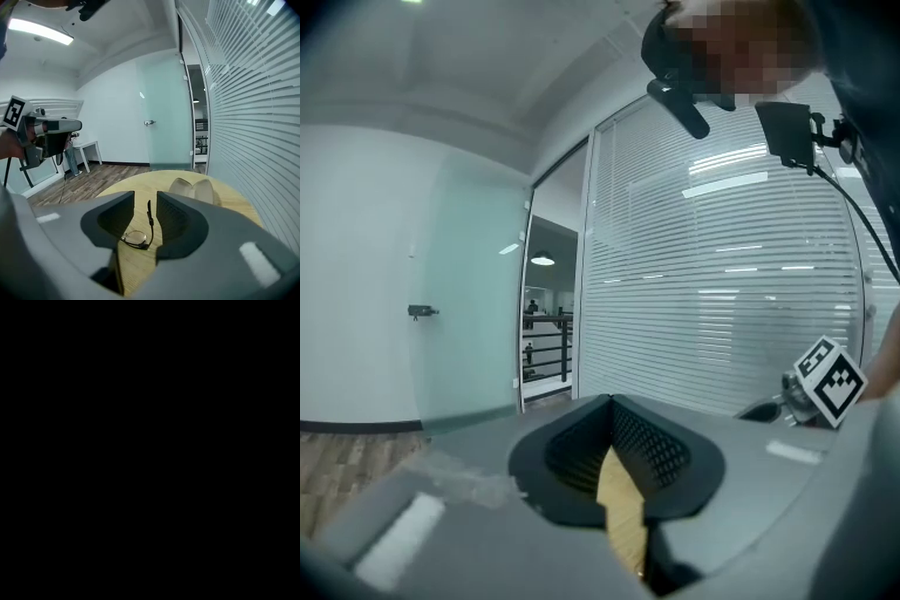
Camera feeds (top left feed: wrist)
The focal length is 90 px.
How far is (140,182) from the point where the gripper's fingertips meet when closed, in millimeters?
311

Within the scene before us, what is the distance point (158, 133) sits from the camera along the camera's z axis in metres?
1.69

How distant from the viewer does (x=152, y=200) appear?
291 mm

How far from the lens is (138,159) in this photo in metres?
2.04

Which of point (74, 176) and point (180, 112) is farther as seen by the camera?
point (74, 176)

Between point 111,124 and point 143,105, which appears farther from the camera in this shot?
point 111,124

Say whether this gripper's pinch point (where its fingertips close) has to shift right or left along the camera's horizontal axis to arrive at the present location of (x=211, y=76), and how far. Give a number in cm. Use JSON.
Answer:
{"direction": "right", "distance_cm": 45.8}

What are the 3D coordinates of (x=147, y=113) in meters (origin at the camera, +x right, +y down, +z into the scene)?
(-0.047, -0.696, 1.634)

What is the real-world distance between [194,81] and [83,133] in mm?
3286

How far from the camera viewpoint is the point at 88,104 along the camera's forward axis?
1.97 m

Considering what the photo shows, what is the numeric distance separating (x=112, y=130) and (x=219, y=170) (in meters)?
2.12

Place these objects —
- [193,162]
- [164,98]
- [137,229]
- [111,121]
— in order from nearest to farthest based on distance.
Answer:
[137,229]
[164,98]
[193,162]
[111,121]

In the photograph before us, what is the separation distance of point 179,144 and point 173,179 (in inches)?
53.64

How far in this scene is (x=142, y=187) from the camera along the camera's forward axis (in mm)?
369

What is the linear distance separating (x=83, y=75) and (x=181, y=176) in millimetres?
3444

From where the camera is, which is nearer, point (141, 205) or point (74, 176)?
point (141, 205)

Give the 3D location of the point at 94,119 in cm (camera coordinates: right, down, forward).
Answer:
(-147.7, -81.0, 205.0)

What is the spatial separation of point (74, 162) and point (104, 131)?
1145mm

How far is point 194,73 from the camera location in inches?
57.74

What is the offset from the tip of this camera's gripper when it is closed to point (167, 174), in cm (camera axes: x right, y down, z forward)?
(10.4, 7.5, 33.0)

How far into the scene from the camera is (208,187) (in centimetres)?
23.6

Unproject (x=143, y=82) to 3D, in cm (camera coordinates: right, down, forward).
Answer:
(-10.5, -129.0, 145.4)

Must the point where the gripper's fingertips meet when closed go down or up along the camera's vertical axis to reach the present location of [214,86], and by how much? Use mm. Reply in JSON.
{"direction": "up", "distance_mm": 490}

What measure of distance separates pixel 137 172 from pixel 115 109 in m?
1.50

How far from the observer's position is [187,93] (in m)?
1.33

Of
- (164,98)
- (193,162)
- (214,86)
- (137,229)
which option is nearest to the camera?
(137,229)

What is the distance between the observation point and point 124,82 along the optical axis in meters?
1.57
